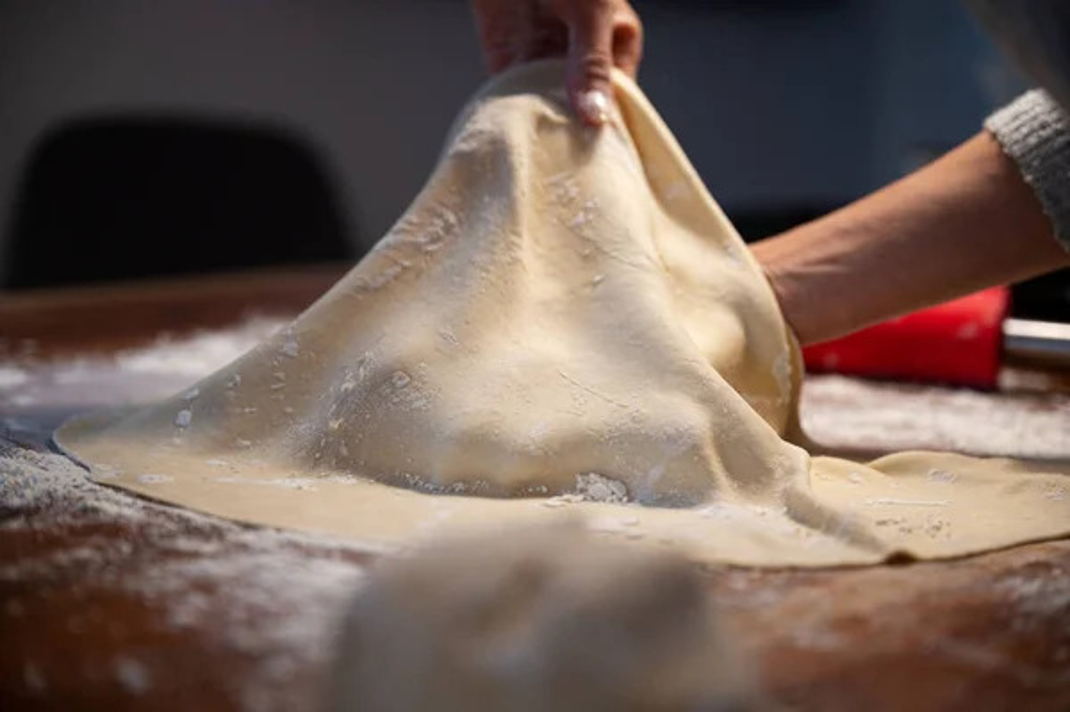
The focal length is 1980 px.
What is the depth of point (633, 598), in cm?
71.4
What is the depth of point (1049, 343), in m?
1.248
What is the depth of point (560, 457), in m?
0.911
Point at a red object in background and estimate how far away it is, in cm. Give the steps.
Location: (926, 345)
Edges: (806, 364), (1003, 332)
Apparent size = √((1003 - 806)² + (364 - 332)²) = 200 px
Real size ≈ 12.5 cm
Distance = focal length × real size / apparent size = 1980 × 12.5 / 200 = 123.8 cm
